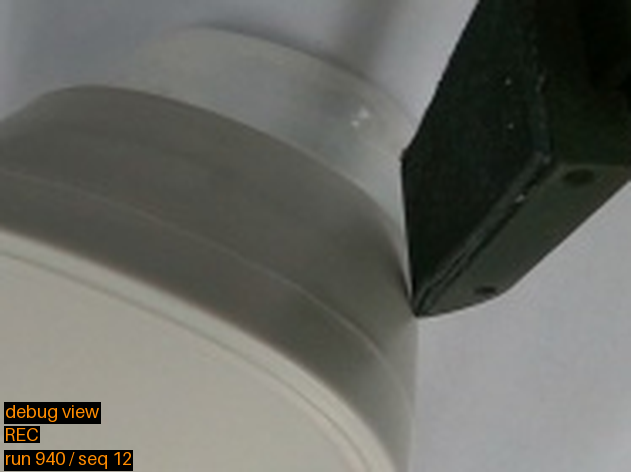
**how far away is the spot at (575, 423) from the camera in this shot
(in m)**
0.198 m

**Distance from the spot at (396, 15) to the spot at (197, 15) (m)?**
0.044 m

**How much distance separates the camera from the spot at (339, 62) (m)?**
0.168 m

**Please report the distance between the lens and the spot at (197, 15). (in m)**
0.167 m

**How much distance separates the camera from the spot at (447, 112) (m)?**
0.086 m

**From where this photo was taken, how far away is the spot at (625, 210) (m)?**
0.174 m

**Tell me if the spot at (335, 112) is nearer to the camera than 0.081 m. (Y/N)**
N

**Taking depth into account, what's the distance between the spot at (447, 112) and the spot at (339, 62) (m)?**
0.086 m

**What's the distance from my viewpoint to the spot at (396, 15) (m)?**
0.163 m

